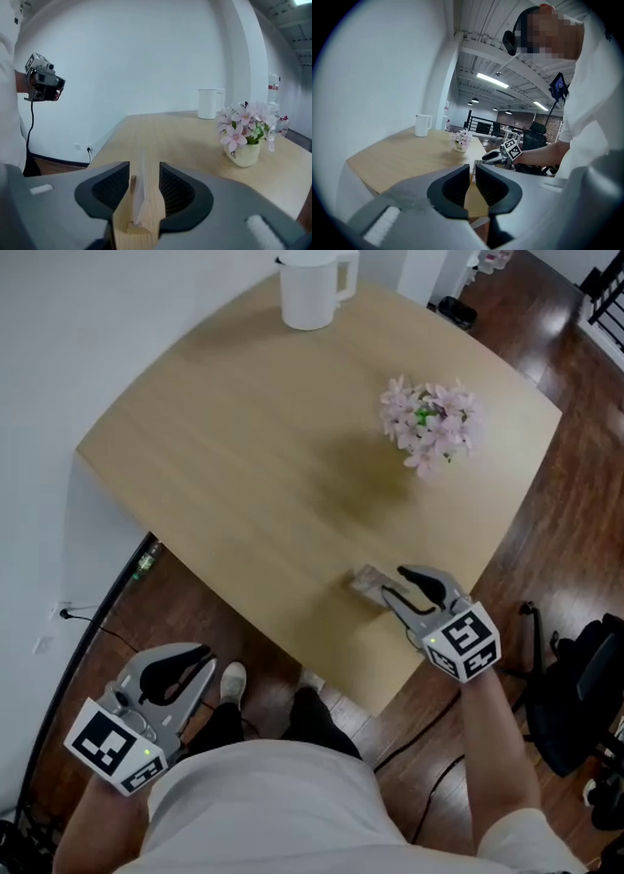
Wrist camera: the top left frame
**Question:** Tell me how far into the scene the spot at <62, 130> sits, measured from the camera. (in cm) No need to be exact. Spell it out.
**Answer:** Eighty-seven centimetres

**Question:** Let me know the depth of the spot at <86, 77>. (in cm) No need to be exact. Spell it out.
**Answer:** Seventy-one centimetres

**Question:** How far from the camera would you say the card at <141, 190> is in cm? No need to be exact. Spell it out.
**Answer:** Twenty centimetres

**Question:** Tell me the distance from the viewpoint to the spot at <217, 130>. (in cm) No need to be exact. Spell it out.
**Answer:** Forty-seven centimetres

**Question:** How far would I have to move to get from the spot at <86, 77> to the card at <141, 190> in a straight line in cm? No need to be exact. Spell it out.
**Answer:** One hundred seven centimetres

